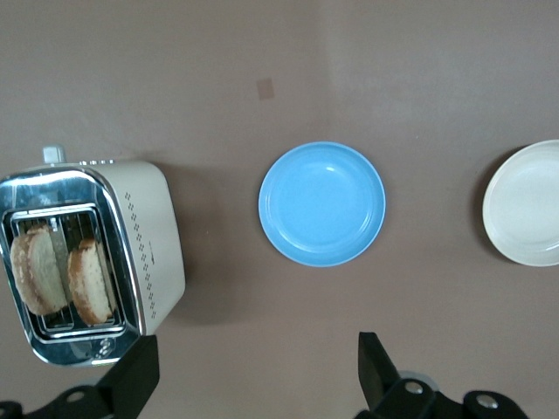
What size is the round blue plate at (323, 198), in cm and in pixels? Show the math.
Real size ~ 19.9 cm
Edge pixels: (277, 249), (366, 160)
Size in the image = sqrt((366 - 277)**2 + (249 - 160)**2) = 126 px
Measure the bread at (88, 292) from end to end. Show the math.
Real size ~ 8.9 cm
Edge pixels: (78, 249), (96, 323)
Size in the image = sqrt((96 - 78)**2 + (323 - 249)**2) = 76 px
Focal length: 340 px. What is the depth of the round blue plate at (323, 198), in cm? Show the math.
Distance from the camera = focal length * real size / size in the image = 340 * 19.9 / 126 = 53.7 cm
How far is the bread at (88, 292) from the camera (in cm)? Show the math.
Distance from the camera = focal length * real size / size in the image = 340 * 8.9 / 76 = 39.8 cm
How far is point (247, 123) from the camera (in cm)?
53.8
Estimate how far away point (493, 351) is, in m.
0.594
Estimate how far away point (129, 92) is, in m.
0.535
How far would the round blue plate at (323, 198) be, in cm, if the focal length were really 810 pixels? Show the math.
Distance from the camera = focal length * real size / size in the image = 810 * 19.9 / 126 = 127.9 cm
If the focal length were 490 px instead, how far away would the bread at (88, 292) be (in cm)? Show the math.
Distance from the camera = focal length * real size / size in the image = 490 * 8.9 / 76 = 57.4 cm
